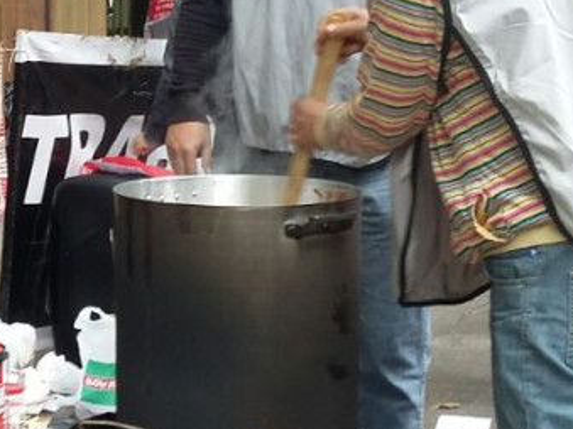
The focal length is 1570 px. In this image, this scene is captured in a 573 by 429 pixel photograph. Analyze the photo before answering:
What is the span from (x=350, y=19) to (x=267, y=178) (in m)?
0.56

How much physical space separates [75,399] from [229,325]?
108 inches

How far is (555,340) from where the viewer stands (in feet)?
9.33

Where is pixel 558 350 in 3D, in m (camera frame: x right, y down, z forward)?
(0.47, 0.24, 2.85)

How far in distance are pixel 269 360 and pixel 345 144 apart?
1.44 feet

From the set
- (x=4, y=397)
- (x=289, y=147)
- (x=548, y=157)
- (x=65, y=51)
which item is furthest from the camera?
(x=65, y=51)

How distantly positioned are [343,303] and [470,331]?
415 centimetres

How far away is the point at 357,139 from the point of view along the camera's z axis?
290cm

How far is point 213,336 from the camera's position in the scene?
301cm

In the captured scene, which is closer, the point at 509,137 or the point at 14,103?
the point at 509,137

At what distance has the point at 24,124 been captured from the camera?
19.5 ft

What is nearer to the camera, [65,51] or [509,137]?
[509,137]

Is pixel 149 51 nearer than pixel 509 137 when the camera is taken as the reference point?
No

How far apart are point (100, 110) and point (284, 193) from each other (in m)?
2.97

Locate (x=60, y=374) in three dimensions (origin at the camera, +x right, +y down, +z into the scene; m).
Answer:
(-0.83, 0.59, 5.72)

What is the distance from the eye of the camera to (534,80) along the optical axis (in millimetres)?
2721

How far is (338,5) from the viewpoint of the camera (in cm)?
378

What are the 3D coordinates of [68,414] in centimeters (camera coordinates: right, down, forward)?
(-76, 71, 549)

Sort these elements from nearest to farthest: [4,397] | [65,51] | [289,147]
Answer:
[289,147] → [4,397] → [65,51]

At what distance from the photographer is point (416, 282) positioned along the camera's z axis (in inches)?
124

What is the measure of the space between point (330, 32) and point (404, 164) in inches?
11.4

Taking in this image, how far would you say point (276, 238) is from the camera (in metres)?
2.99

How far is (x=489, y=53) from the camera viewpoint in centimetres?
274
